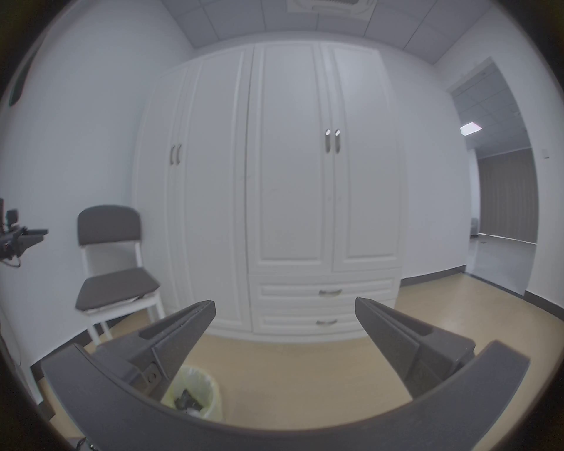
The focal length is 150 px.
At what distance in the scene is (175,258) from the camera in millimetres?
723

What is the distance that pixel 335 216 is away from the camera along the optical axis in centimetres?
65.5

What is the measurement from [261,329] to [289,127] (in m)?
1.035

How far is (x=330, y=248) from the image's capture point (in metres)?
0.670

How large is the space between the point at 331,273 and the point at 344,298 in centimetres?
15.8

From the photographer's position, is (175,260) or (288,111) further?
(175,260)

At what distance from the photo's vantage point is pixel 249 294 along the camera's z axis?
71.2 centimetres

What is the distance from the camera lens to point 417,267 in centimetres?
118.8

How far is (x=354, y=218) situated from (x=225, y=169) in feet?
2.082

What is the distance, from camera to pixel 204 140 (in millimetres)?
653

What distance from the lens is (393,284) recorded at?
66.4cm

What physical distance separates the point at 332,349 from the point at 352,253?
21.56 inches

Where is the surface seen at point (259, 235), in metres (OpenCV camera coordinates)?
(-0.099, 0.045, 0.683)

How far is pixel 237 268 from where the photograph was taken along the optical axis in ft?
2.309

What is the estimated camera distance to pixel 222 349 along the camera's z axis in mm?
666

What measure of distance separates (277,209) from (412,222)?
1.323 meters

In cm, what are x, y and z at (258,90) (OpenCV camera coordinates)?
(-11.7, -68.2, 60.9)

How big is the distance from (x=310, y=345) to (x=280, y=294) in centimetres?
37.7

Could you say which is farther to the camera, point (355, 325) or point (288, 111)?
point (355, 325)

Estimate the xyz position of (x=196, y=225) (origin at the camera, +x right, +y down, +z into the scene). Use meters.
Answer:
(-0.426, -0.003, 0.697)
